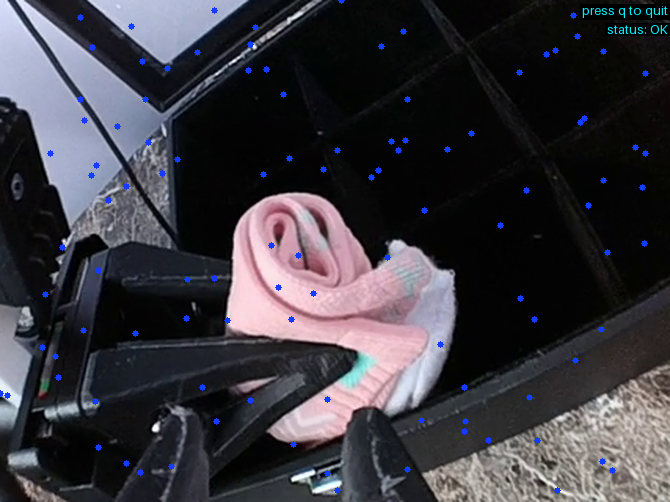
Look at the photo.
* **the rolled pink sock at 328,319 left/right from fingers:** right 1.4 cm
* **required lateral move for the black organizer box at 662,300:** right
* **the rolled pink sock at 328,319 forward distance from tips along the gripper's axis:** 6.0 cm
